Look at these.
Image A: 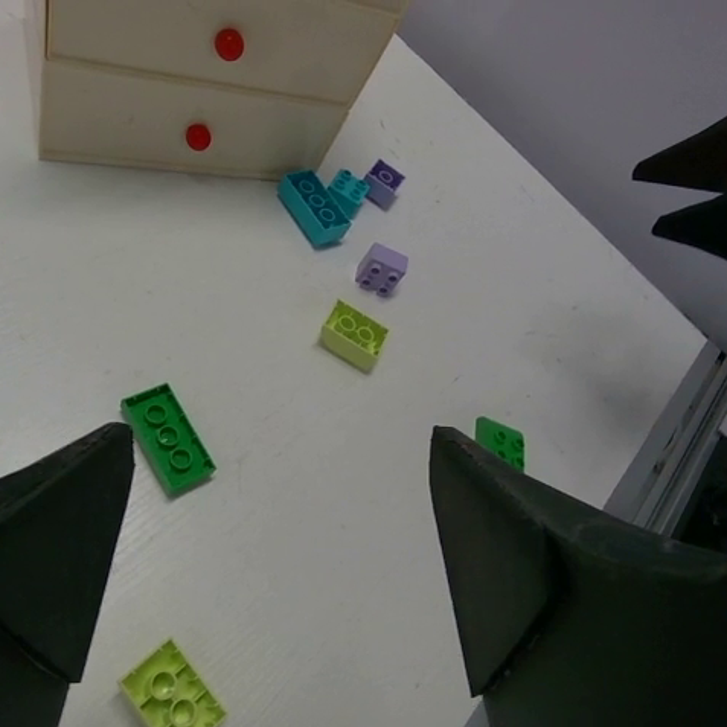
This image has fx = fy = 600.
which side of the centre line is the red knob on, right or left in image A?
left
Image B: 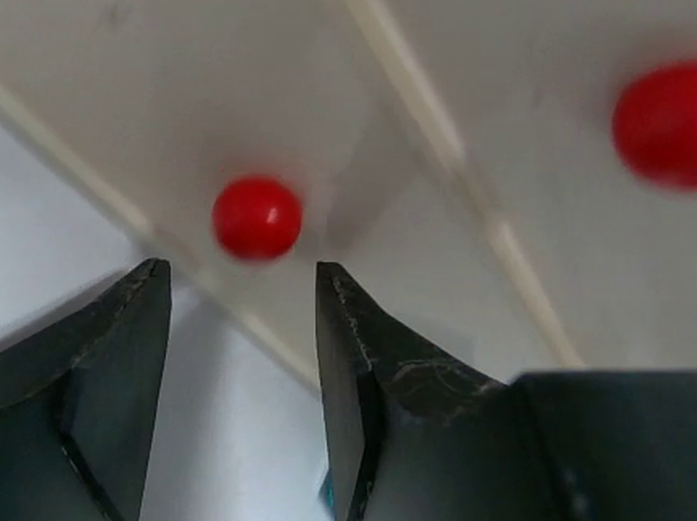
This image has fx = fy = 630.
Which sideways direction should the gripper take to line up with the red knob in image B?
right
